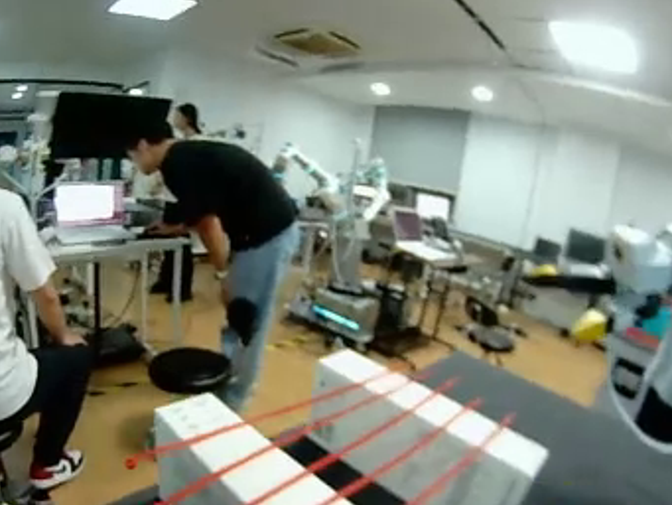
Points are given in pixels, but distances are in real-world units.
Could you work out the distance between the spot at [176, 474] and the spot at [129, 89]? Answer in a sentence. They're about 5.9 m apart.
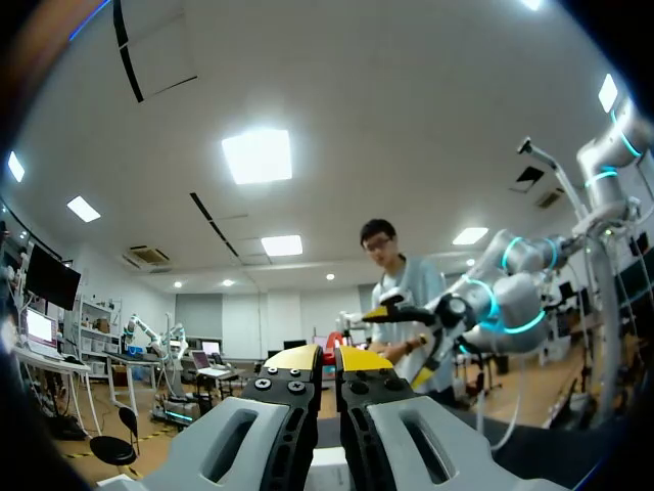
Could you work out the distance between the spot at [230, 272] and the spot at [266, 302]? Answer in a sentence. They're about 1.4 m apart.
